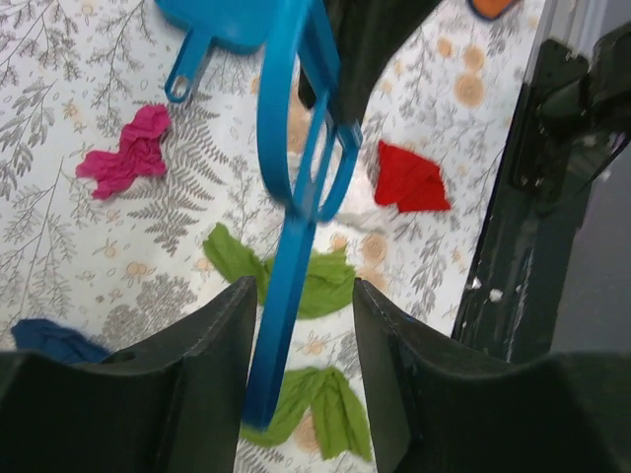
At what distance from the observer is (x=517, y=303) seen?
0.439m

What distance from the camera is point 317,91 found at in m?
0.126

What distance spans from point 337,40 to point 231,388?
110 mm

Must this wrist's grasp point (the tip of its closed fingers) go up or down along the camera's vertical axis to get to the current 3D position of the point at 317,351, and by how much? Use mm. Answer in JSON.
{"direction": "down", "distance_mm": 90}

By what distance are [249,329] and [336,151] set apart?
26.0 centimetres

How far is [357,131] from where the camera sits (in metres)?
0.157

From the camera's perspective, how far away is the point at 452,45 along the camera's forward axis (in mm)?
443

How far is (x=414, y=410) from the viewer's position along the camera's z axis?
6.7 cm

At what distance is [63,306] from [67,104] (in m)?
0.177

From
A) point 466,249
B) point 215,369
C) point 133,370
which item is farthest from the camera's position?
point 466,249

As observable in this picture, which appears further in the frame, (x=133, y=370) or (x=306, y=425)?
(x=306, y=425)

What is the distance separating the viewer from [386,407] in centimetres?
8.9

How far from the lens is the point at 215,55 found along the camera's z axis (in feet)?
1.227

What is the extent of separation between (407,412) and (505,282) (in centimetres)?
42.2

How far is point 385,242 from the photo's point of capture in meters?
0.404

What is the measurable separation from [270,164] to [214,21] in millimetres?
341

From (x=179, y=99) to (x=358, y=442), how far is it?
35.9 cm

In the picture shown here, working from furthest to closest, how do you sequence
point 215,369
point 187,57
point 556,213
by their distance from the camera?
1. point 556,213
2. point 187,57
3. point 215,369

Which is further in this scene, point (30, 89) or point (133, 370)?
point (30, 89)

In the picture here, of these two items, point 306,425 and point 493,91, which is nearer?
point 306,425

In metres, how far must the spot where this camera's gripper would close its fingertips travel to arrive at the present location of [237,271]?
0.214

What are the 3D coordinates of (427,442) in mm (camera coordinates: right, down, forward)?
(20, 34, 64)

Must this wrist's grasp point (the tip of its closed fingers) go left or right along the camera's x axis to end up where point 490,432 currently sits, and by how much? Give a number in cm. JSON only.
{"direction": "right", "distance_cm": 2.4}

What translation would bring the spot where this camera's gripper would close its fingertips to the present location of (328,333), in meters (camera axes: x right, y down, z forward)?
(0.022, 0.074, 0.232)

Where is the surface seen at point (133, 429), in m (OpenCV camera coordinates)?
(-0.025, 0.027, 0.054)

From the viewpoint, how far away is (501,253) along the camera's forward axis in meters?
0.439

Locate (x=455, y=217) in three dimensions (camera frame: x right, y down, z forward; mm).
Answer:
(164, -25, 427)
